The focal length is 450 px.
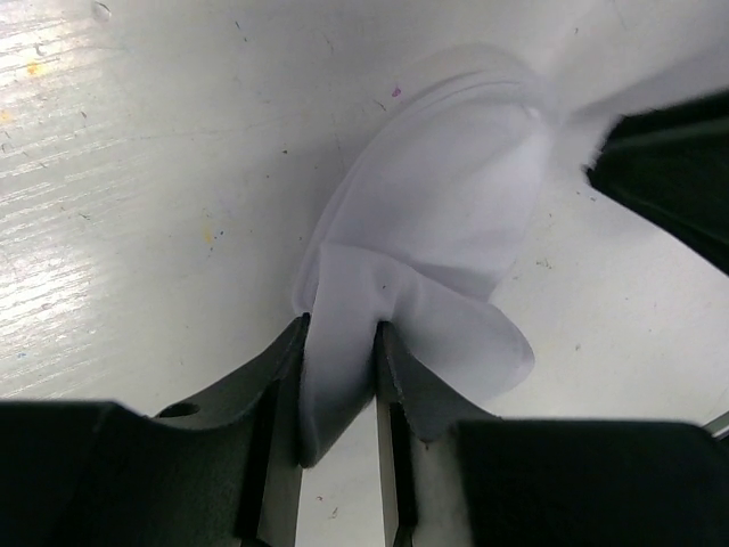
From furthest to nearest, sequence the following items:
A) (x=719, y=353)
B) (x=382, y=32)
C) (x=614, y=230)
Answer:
(x=719, y=353), (x=614, y=230), (x=382, y=32)

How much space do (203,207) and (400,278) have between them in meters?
0.066

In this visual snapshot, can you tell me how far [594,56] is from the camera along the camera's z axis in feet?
0.528

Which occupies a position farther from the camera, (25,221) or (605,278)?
(605,278)

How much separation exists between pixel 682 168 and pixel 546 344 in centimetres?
11.7

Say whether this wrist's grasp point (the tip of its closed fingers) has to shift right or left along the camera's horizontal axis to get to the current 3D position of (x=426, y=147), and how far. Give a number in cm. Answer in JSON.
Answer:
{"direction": "right", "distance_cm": 2.7}

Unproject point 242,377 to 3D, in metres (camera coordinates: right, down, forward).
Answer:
(-0.025, 0.021, 0.094)

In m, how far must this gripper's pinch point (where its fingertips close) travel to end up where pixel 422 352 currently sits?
0.028

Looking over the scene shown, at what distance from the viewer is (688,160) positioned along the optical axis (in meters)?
0.116

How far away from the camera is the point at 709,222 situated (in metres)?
0.120

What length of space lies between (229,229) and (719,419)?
372mm

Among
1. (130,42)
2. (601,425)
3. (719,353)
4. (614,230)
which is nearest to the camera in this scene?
(601,425)

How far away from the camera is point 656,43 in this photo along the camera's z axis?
0.169 metres

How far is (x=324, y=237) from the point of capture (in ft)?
0.490

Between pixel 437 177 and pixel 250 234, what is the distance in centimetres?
6.6

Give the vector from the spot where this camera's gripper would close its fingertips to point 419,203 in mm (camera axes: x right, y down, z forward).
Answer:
(26, -43, 6)

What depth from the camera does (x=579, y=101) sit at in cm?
16.7

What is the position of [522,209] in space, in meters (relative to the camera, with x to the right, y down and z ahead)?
(0.062, -0.026, 0.173)

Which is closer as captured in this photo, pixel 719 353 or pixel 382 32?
pixel 382 32

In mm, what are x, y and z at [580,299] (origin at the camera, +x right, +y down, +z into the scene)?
(104, 11, 212)

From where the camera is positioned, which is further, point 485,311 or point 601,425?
point 485,311

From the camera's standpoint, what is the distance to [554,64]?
157 mm

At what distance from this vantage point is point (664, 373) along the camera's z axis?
0.884 feet

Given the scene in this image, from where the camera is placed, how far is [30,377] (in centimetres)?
13.3

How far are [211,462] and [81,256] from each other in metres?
0.100

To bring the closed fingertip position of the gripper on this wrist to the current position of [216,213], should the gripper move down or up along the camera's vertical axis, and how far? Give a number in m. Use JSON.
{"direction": "up", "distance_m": 0.037}
